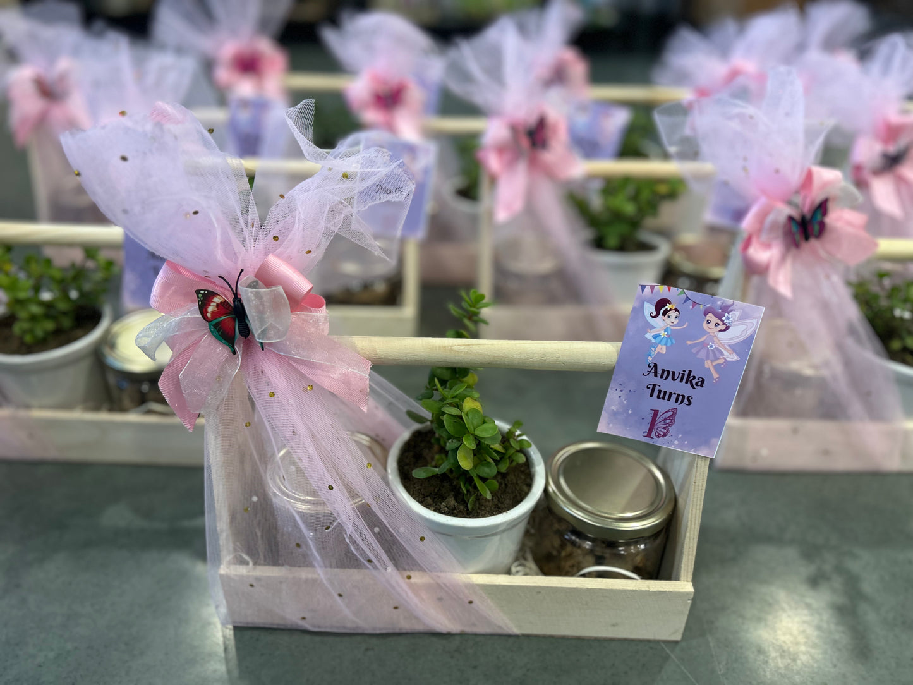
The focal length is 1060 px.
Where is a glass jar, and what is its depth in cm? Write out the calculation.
Location: (603, 513)
Opposite edges: (543, 572), (654, 464)
Size in pixels = √((654 - 543)² + (572 - 464)²) = 155 px
Physical size ≈ 8.7 cm
Distance from the camera = focal length × physical size / size in pixels = 1060 × 8.7 / 155 = 59.5 cm
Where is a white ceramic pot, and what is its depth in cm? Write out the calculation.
Location: (475, 533)
Opposite edges: (387, 474), (522, 538)
Size in pixels = √((522 - 387)² + (538 - 474)²) = 149 px
Physical size ≈ 8.0 cm
Distance from the camera = focal length × physical size / size in pixels = 1060 × 8.0 / 149 = 56.9 cm
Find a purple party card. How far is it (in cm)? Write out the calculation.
Location: (679, 369)
Opposite edges: (644, 440), (712, 296)
Size in pixels = √((712 - 644)² + (440 - 296)²) = 159 px
Physical size ≈ 8.1 cm
Distance from the camera = focal length × physical size / size in pixels = 1060 × 8.1 / 159 = 54.0 cm
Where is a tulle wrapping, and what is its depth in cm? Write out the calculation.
Location: (278, 387)
Opposite edges: (176, 109), (373, 631)
Size in pixels = √((373 - 176)² + (631 - 109)²) = 558 px
Physical size ≈ 28.8 cm
Distance from the camera = focal length × physical size / size in pixels = 1060 × 28.8 / 558 = 54.7 cm
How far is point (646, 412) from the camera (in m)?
0.550
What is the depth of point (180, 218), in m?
0.495
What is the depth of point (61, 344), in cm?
70.0
